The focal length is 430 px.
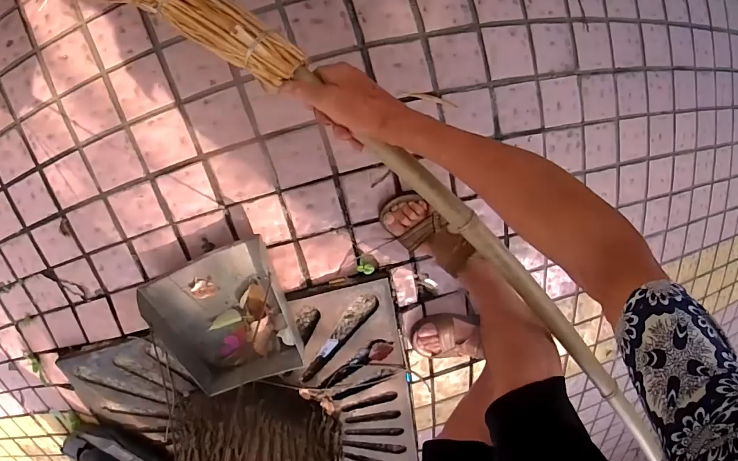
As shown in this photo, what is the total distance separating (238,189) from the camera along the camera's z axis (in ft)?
2.444

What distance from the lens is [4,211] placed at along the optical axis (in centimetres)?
64.3

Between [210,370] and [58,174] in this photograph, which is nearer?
[58,174]

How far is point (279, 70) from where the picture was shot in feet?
1.427

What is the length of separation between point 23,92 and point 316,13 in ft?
1.810

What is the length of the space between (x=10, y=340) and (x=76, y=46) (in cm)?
76.5

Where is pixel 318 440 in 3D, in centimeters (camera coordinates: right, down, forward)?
(-10.3, 49.2, 91.2)

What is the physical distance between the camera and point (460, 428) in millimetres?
546

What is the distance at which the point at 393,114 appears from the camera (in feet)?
1.363

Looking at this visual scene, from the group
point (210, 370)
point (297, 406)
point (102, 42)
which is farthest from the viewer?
point (297, 406)

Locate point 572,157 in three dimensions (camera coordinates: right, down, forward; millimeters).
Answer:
(443, -165, 834)

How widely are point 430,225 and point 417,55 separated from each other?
0.304 m

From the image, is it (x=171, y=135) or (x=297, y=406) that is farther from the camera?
(x=297, y=406)

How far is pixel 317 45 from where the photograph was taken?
656mm

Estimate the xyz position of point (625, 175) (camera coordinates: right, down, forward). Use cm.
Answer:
(61.0, -14.8, 86.7)

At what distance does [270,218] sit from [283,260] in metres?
0.089

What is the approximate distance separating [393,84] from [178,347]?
66.7cm

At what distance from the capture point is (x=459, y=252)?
77.8 cm

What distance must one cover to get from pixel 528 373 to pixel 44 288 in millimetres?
957

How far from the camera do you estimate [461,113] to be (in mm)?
761

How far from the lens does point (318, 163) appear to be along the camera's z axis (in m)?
0.752

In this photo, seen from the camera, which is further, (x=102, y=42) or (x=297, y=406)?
(x=297, y=406)

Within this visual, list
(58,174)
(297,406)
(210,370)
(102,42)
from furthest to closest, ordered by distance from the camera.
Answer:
(297,406), (210,370), (58,174), (102,42)
